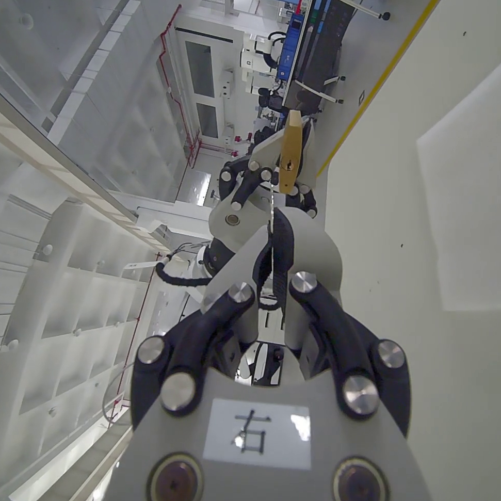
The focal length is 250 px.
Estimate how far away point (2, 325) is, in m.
2.576
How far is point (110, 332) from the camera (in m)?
4.846
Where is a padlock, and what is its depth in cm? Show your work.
Position in the image: (291, 153)
Opposite edges: (286, 194), (296, 110)
Apparent size = sqrt((296 - 286)**2 + (194 - 110)**2) = 85 px
Physical size ~ 5.4 cm
Distance = focal length * physical size / apparent size = 250 * 5.4 / 85 = 15.9 cm
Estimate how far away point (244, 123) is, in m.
5.889
